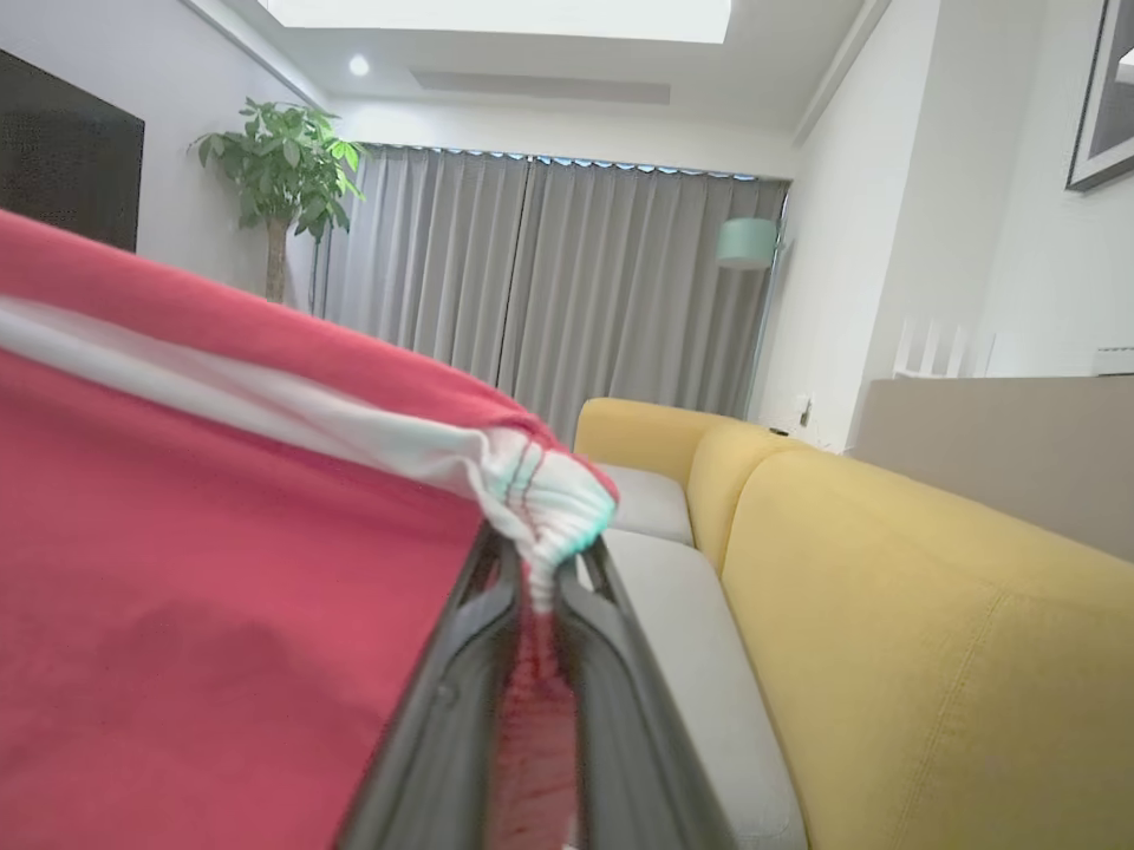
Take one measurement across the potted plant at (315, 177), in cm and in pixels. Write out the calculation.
Physical span: about 74.5 cm
Endpoints: (238, 216), (358, 157)
Span in the image = sqrt((358 - 238)^2 + (216 - 157)^2) = 134 px
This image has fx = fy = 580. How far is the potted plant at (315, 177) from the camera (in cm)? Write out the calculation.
Distance from the camera = focal length * physical span / span in the image = 580 * 74.5 / 134 = 322.5 cm
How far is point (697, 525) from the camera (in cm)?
202.7
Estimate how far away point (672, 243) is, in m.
3.558
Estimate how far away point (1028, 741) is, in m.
0.486
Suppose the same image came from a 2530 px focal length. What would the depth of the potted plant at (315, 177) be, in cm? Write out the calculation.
Distance from the camera = focal length * physical span / span in the image = 2530 * 74.5 / 134 = 1406.6 cm
